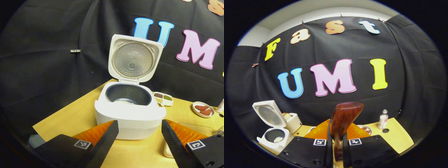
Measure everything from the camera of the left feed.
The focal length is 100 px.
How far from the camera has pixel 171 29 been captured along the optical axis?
1.876 feet

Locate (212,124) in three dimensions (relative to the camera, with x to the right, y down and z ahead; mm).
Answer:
(635, 349, 350)

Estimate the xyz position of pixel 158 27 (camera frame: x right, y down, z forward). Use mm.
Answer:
(343, -523, 616)

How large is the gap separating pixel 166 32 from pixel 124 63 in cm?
51.2

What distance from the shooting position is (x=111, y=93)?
479mm

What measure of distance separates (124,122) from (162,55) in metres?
0.69

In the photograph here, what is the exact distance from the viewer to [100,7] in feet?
2.34

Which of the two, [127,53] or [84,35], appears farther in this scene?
[84,35]

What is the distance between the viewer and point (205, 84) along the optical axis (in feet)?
1.93

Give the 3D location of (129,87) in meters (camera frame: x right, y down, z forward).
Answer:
(0.089, 0.021, 0.519)

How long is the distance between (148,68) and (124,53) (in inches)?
5.86

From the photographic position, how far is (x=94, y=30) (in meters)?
0.84

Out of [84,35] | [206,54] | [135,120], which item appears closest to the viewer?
[135,120]

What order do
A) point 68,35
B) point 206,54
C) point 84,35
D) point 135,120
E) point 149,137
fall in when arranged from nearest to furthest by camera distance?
point 135,120
point 149,137
point 206,54
point 68,35
point 84,35

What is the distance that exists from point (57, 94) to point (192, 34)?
1348mm

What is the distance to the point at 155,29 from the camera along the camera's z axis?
2.079 ft

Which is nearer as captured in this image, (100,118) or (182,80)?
(100,118)

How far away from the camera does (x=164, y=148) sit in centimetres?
29.4

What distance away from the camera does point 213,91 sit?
562 mm

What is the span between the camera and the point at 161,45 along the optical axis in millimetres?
380

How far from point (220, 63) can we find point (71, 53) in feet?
4.53

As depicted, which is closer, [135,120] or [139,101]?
[135,120]

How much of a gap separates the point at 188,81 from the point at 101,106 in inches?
30.81
